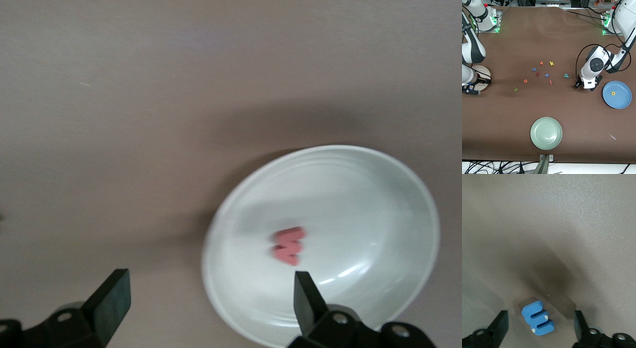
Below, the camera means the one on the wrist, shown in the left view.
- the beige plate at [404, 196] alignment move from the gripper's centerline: right: 15.4 centimetres, up: 3.4 centimetres
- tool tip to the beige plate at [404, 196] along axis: 6.9 centimetres
